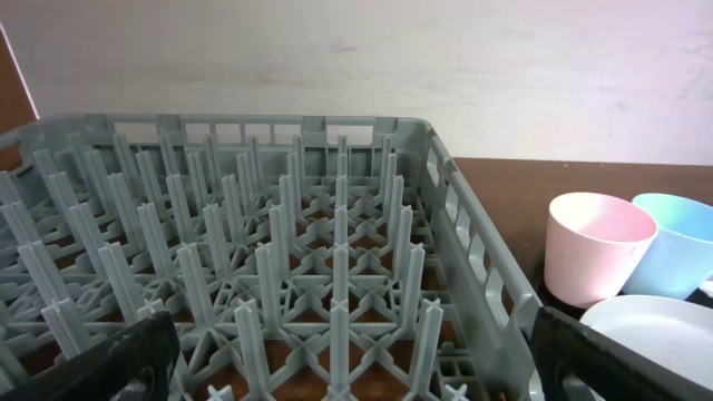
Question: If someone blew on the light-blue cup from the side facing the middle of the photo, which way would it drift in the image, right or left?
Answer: right

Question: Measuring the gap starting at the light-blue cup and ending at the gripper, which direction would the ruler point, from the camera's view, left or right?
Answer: left

